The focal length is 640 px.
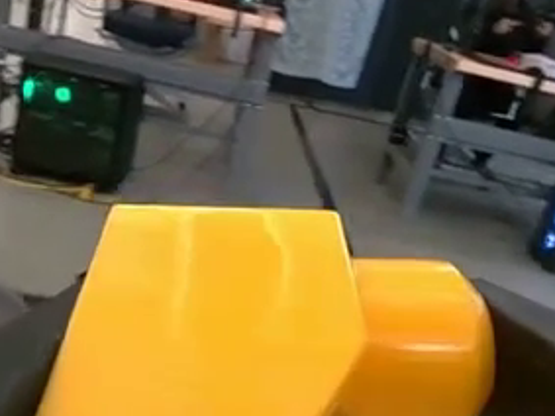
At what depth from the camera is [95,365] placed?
0.074 m

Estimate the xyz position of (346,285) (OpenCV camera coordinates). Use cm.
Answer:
(0.9, 1.1, 9.1)

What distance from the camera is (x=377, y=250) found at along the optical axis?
299.7 centimetres

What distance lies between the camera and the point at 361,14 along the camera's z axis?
16.518 feet

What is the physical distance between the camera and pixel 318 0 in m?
4.935

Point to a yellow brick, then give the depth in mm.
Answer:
[210,350], 79 mm

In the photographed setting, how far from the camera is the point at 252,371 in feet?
0.250

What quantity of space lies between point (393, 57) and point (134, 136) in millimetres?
2987

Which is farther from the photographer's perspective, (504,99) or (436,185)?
(436,185)

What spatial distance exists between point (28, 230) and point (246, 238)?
237.5 cm

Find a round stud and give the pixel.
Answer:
(424, 350)

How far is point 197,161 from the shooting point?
3.313 meters

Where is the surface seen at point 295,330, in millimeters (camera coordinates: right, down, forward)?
(2, 16, 83)

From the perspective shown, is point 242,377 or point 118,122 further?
point 118,122

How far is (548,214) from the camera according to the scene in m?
3.480

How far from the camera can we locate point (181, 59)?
9.999ft

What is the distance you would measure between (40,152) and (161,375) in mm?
2818

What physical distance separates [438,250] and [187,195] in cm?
125.5

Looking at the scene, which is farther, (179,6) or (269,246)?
(179,6)
